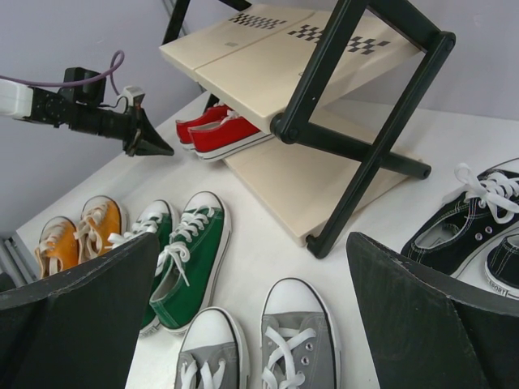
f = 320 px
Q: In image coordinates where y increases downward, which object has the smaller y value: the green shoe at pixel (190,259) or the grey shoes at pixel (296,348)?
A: the green shoe
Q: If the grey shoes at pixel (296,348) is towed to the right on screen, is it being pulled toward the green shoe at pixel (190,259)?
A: no
